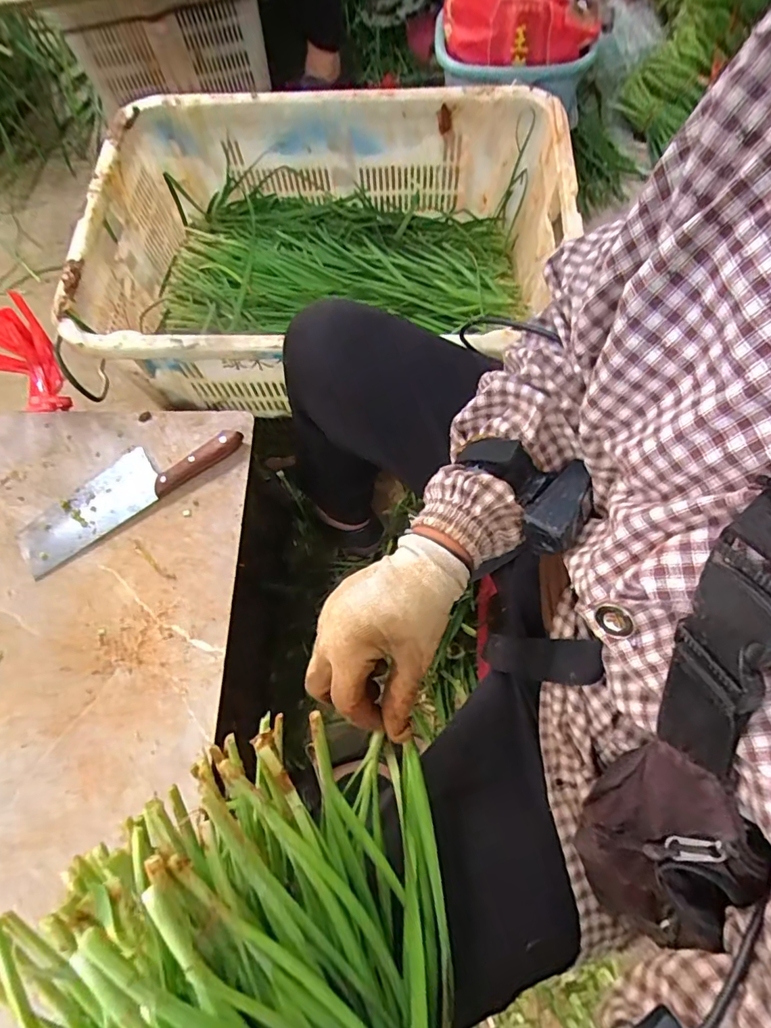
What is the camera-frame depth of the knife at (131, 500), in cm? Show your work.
Edges: (29, 571), (240, 431)
True size across the view ~ 30.4 cm
Size in pixels = sqrt((240 - 29)**2 + (571 - 431)**2) = 253 px
Focal length ~ 500 px
Depth = focal length * true size / size in pixels = 500 * 30.4 / 253 = 60.1 cm
